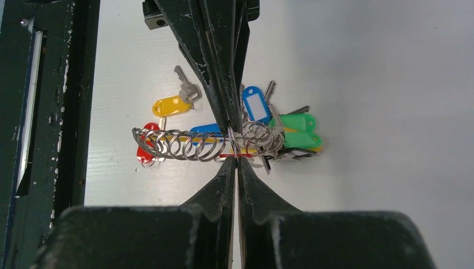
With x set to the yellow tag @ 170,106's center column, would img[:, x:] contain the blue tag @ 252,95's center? yes
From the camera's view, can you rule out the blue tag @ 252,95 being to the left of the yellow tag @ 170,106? yes
